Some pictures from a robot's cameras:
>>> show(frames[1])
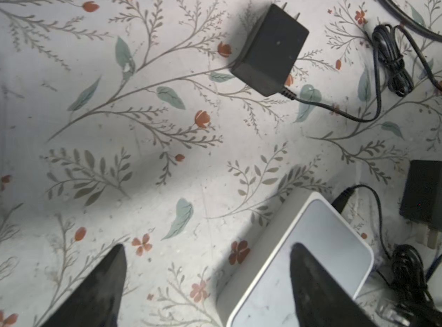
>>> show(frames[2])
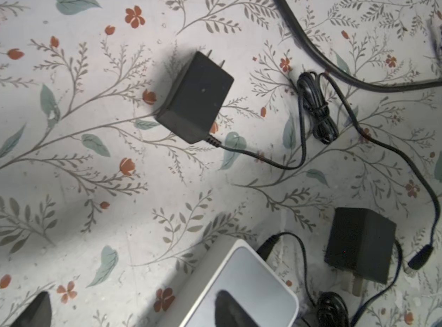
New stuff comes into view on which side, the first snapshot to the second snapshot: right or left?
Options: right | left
right
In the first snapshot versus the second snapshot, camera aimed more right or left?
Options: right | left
left
